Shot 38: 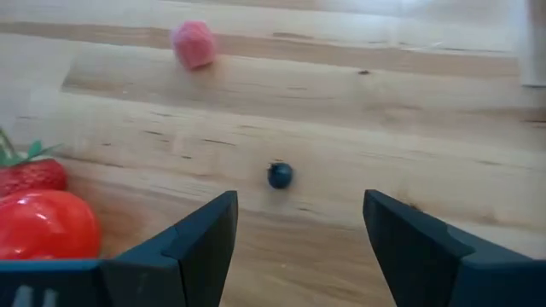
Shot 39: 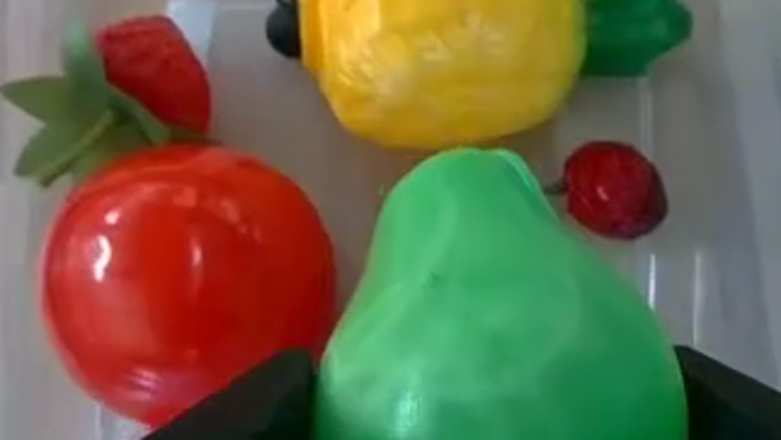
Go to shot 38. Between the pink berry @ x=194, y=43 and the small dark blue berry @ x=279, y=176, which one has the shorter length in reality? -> the small dark blue berry
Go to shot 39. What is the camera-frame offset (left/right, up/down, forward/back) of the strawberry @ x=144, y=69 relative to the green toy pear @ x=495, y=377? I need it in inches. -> 2.6 inches left; 2.0 inches up; 3.0 inches forward
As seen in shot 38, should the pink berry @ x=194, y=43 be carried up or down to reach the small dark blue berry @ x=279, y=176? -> down
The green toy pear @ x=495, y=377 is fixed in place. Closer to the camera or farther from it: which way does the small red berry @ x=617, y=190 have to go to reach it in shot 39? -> closer
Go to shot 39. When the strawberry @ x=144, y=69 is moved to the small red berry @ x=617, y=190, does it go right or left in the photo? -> right
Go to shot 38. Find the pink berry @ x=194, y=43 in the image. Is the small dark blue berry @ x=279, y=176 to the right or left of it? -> right
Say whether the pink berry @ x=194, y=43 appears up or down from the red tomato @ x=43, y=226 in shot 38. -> up
